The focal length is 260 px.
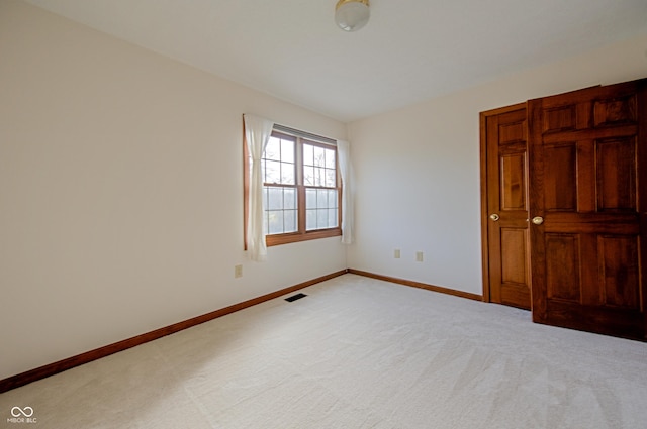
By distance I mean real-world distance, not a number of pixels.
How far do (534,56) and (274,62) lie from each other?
2478 mm

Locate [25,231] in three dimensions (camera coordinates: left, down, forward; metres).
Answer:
(2.00, 0.12, 1.77)

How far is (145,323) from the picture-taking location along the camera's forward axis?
2271 millimetres

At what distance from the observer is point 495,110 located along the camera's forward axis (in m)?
2.98

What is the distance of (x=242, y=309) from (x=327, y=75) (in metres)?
2.72

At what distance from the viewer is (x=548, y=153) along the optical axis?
2.45m

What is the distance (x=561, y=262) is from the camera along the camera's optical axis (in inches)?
95.0

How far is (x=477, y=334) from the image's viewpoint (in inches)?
91.0

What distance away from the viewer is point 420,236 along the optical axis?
11.9ft

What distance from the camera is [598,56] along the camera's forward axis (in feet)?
8.03

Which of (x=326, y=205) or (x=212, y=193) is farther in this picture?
(x=326, y=205)

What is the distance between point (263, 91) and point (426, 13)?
1933 mm

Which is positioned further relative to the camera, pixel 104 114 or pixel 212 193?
pixel 212 193

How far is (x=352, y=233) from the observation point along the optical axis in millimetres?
4316

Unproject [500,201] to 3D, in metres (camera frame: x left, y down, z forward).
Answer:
(-2.01, -0.15, 2.99)

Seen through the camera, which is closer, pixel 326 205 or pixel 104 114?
pixel 104 114

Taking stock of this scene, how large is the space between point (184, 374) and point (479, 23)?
11.1 feet

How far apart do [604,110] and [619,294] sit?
1.56m

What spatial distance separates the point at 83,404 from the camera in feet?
5.08

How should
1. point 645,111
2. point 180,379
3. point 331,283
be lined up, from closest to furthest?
point 180,379 → point 645,111 → point 331,283

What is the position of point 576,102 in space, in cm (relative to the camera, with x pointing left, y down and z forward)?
(-224, -99, 232)

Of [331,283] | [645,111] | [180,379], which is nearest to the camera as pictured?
[180,379]

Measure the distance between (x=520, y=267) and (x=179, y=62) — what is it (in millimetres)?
4073
